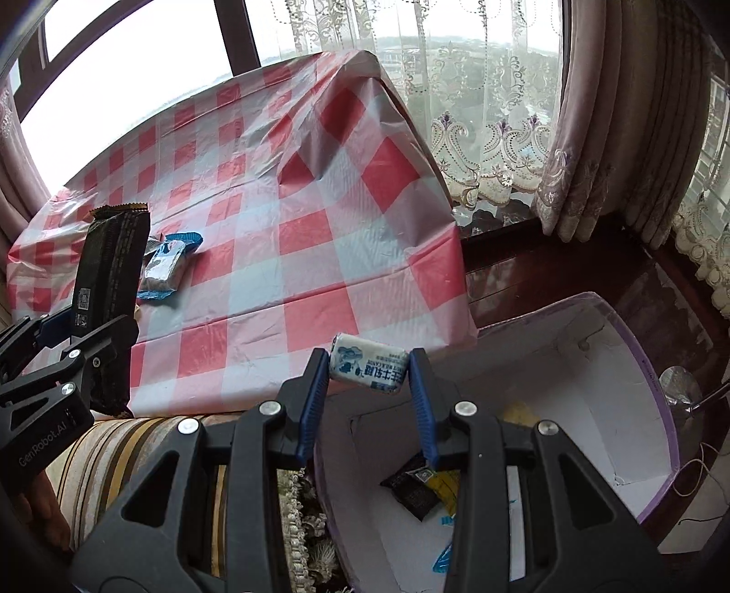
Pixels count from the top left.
1. From this vantage point, how far off is the spot at <301, 210>? [cm] Answer in JSON.
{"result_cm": 31.4}
2. Determine whether the spot at <473, 70> is positioned at a distance of less than 46 cm from the camera. Answer in JSON.
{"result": false}
3. Between the spot at <230, 127> and the spot at <540, 148>, which is nearer the lens? Answer in JSON.
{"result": "spot at <230, 127>"}
4. For the log: distance between the spot at <437, 294> and the spot at <203, 125>? [cm] Answer in JSON.
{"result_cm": 56.7}
